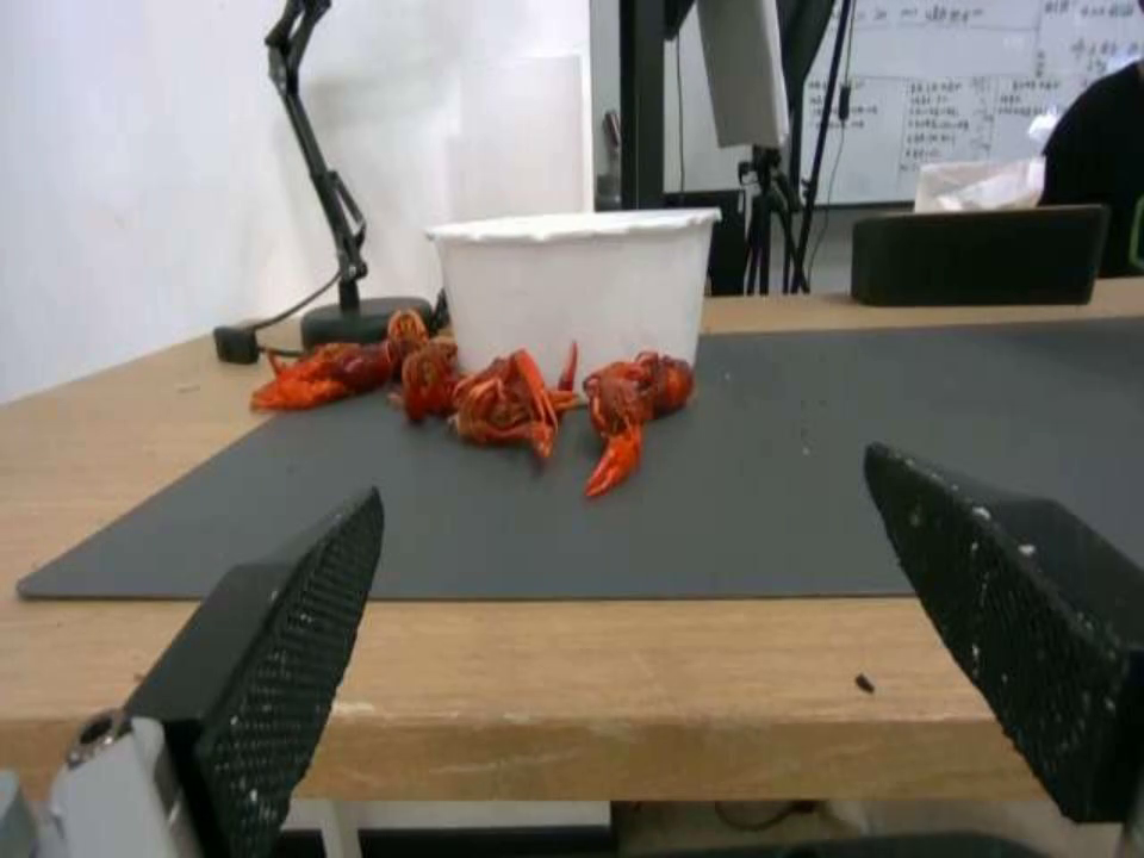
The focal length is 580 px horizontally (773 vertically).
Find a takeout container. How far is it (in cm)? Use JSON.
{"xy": [609, 281], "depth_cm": 35.9}
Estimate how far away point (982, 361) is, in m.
0.444
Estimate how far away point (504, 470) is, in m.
0.308
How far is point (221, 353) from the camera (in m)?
0.587
